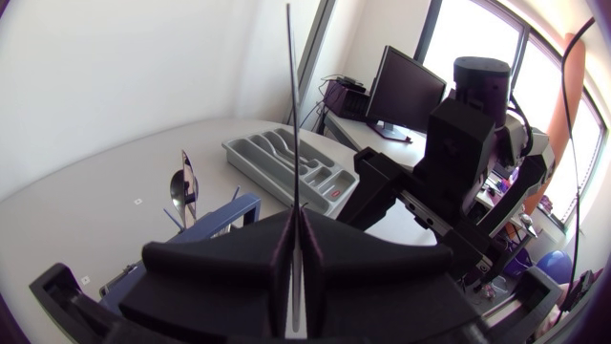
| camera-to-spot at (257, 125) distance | 92.5 cm |
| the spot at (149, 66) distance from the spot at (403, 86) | 131.8 cm |
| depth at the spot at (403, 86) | 118.7 cm |
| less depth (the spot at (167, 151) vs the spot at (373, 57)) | the spot at (167, 151) |
